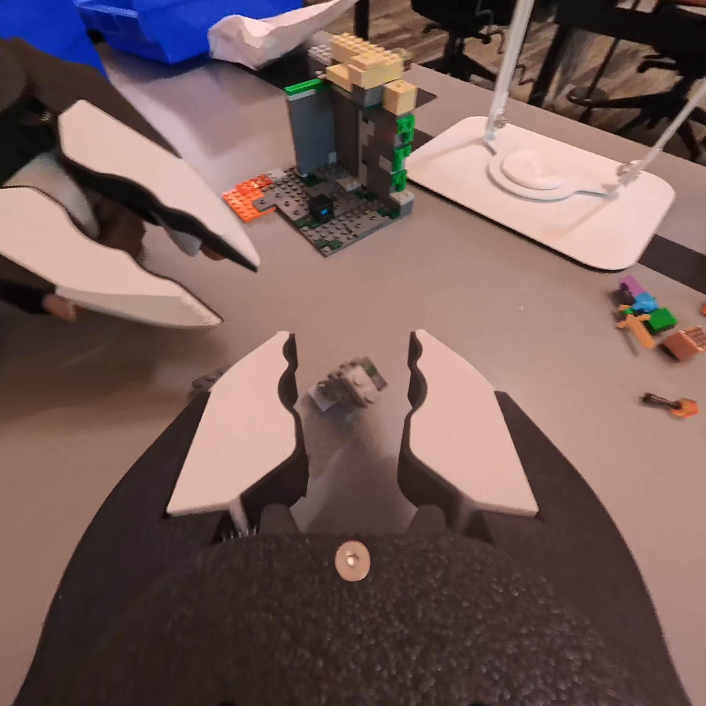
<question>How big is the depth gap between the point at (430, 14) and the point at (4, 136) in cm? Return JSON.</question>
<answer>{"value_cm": 147.1}</answer>
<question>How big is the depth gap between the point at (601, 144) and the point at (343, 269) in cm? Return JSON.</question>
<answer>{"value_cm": 9.2}</answer>
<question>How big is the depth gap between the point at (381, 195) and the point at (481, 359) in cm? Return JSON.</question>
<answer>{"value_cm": 7.5}</answer>
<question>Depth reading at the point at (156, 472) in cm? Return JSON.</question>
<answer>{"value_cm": 6.8}</answer>
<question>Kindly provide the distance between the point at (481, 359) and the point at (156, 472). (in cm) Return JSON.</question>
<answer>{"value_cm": 18.3}</answer>
